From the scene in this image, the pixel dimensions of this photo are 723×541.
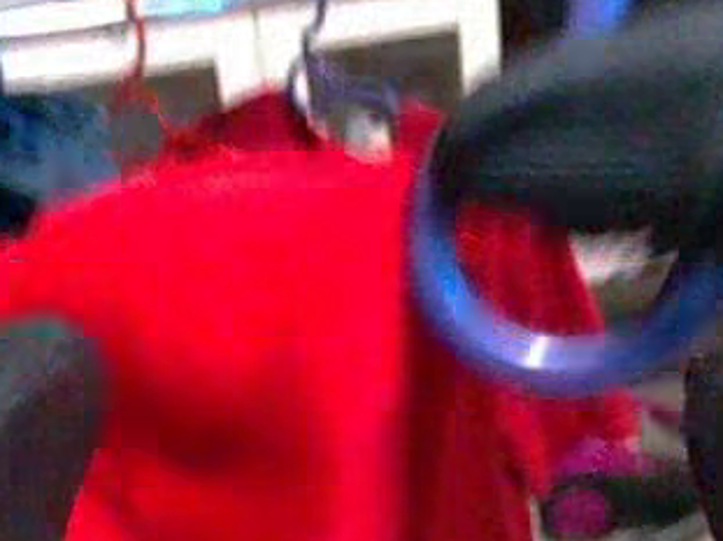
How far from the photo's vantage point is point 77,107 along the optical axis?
730mm

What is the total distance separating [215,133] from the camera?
2.673 feet

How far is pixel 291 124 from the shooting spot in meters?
0.79

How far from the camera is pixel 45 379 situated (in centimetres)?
8.3

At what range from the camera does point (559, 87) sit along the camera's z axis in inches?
4.19

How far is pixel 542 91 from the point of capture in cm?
10.7

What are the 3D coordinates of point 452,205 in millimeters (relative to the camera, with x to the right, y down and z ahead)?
(12, -8, 125)

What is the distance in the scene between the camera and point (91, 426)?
3.80 inches

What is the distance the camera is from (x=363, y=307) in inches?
4.99

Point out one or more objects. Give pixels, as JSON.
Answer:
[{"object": "red cloth", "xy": [217, 442]}]
